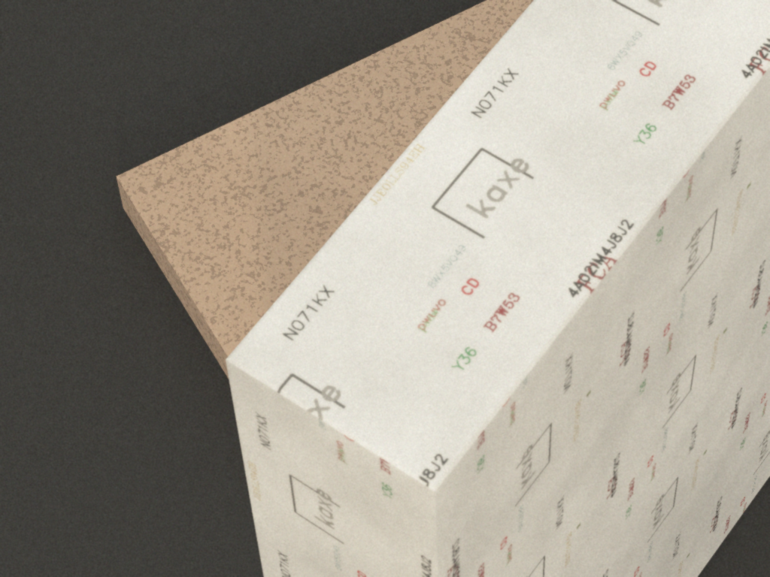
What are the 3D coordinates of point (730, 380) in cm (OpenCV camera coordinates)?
(10.1, 2.7, 73.6)

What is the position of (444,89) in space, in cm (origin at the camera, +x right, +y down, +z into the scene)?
(2.2, -7.4, 93.5)

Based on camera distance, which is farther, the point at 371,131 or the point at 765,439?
the point at 371,131

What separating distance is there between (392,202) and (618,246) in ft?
0.171

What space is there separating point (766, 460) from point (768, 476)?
0.019 meters

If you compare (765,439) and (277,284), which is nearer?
(765,439)

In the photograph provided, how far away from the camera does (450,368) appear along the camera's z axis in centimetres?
55.2

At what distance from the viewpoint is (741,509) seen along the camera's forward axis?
0.859 meters

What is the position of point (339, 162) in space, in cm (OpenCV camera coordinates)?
(-1.7, -4.6, 91.9)

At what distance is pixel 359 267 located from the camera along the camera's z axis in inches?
22.28

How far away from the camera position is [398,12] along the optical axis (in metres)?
0.982

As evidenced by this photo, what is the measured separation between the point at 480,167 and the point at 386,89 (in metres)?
0.360

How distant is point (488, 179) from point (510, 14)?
1.258ft

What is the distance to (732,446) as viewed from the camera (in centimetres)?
79.0

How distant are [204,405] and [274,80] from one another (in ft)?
0.469

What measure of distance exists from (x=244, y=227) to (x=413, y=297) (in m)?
0.350

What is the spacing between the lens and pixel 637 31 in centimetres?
59.7

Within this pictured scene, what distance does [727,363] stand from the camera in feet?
2.362

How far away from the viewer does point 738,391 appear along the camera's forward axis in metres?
0.754

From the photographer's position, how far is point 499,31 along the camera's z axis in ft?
3.109
